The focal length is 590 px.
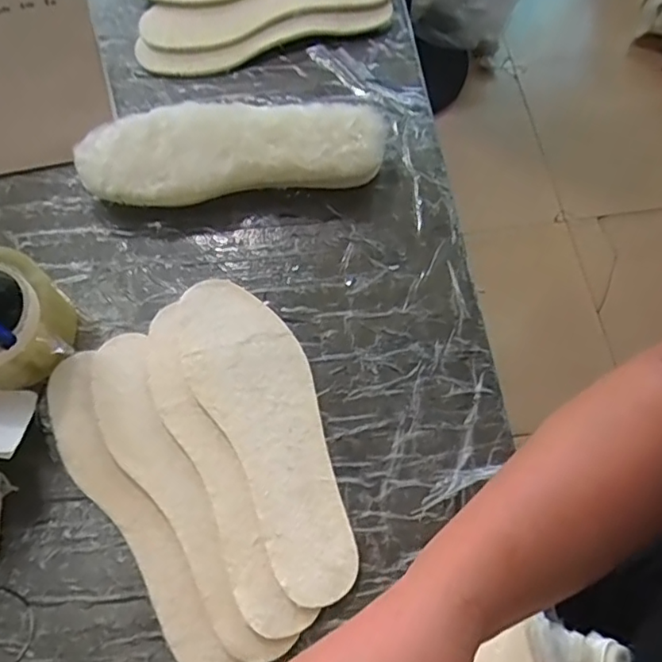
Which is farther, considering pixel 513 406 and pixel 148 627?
pixel 513 406

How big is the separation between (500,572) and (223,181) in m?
0.403

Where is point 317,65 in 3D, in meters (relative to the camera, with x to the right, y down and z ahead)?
(-0.014, -0.276, 0.616)

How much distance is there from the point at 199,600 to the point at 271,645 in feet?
0.201

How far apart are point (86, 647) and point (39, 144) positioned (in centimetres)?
49.8

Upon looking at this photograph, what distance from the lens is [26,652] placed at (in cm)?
43.4

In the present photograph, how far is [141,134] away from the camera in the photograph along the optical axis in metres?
0.541

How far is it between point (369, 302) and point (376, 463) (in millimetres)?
142

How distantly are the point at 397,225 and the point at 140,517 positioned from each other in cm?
33.4

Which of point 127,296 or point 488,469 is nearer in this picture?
point 488,469

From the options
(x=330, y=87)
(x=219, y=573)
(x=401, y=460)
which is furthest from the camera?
(x=330, y=87)

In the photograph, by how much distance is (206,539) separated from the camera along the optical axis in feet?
1.463

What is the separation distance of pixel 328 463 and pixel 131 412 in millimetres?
165

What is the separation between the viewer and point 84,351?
0.505 m

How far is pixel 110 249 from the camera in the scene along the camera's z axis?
55.2 cm

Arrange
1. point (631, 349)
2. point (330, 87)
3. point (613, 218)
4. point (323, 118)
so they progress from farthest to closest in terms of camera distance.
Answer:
1. point (613, 218)
2. point (631, 349)
3. point (330, 87)
4. point (323, 118)

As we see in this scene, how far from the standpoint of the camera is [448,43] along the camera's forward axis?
142.7 centimetres

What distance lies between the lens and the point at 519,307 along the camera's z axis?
142.1 centimetres

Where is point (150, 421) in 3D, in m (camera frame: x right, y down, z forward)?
(-0.146, 0.073, 0.478)

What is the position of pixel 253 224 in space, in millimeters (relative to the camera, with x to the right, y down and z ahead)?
(-73, -101, 559)

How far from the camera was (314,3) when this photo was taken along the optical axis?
2.049 feet

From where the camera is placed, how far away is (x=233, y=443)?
470 millimetres
